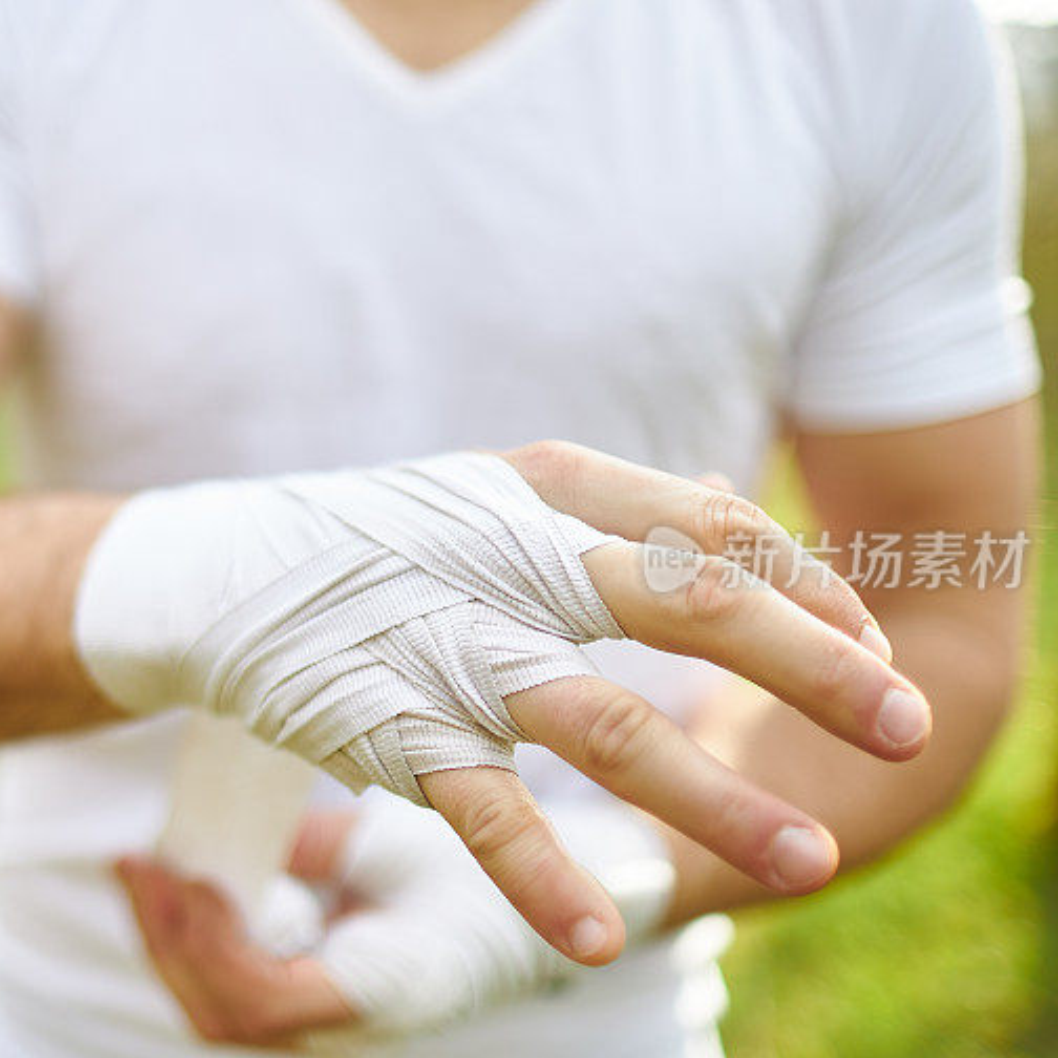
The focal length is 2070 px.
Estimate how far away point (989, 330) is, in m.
0.714
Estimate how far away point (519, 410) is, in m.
0.743
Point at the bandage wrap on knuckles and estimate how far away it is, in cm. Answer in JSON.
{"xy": [345, 609], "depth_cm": 52.7}
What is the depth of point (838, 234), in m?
0.722
